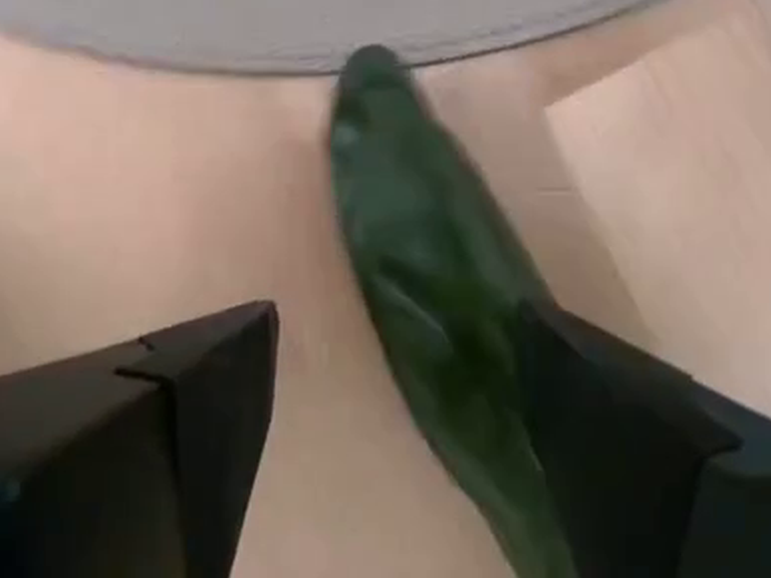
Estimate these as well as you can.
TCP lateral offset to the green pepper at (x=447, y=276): Right by 1.2 centimetres.
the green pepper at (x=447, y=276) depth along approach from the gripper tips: 1.7 centimetres.
